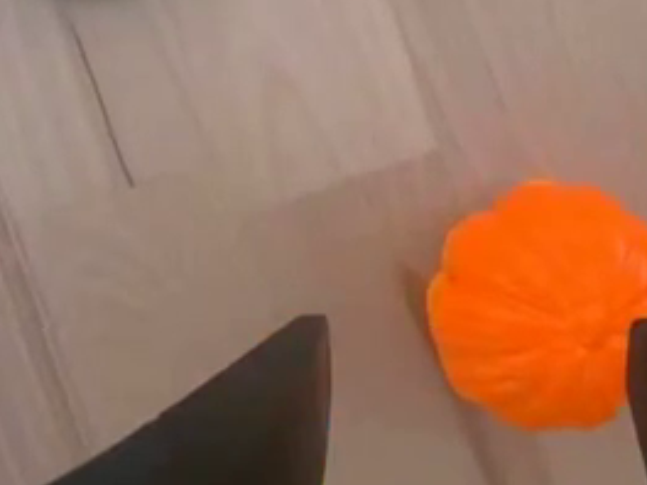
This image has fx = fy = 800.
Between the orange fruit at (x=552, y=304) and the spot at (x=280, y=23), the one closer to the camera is the orange fruit at (x=552, y=304).
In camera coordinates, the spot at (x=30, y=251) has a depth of 182 millimeters.
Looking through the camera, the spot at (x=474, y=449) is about 185 millimeters away.
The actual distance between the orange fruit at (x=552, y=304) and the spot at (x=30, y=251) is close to 112 millimeters.
